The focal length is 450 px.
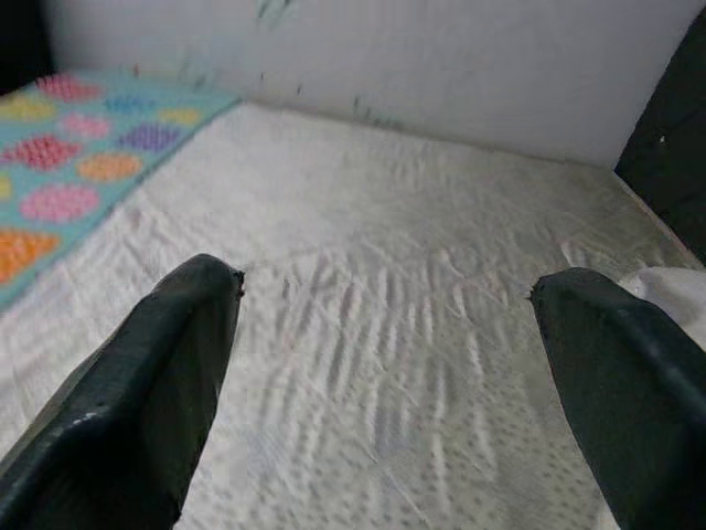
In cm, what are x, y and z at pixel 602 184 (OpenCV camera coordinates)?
(71.6, -21.9, 127.8)

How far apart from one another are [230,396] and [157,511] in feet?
1.71

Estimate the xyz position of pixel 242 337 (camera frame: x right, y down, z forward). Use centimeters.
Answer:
(-15.4, 10.6, 63.5)

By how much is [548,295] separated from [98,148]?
114.4 cm

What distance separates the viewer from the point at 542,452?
55.8 cm

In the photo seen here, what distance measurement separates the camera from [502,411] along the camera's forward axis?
0.60m

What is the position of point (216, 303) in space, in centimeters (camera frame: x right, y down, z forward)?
(-2.5, 0.8, 8.2)

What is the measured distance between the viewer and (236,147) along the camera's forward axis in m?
1.13

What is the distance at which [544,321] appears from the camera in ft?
0.33

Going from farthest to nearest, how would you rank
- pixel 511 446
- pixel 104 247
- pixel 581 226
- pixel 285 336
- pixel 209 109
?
pixel 209 109, pixel 581 226, pixel 104 247, pixel 285 336, pixel 511 446

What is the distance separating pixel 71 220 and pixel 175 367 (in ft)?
2.90

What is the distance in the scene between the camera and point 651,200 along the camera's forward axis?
1.19m

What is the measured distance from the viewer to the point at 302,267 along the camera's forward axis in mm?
783

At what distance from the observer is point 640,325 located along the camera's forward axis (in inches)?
2.80

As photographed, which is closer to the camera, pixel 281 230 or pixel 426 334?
pixel 426 334

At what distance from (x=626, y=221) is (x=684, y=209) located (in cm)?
12.3

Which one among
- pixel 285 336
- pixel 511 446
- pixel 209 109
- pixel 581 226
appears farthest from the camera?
pixel 209 109

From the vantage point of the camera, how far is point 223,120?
1.26 meters

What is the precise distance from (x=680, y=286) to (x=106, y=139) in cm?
118.5

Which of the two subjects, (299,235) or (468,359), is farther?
(299,235)

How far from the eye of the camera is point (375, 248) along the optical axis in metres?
0.86

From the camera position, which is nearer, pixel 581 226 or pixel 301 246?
pixel 301 246

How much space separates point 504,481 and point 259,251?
0.52 m
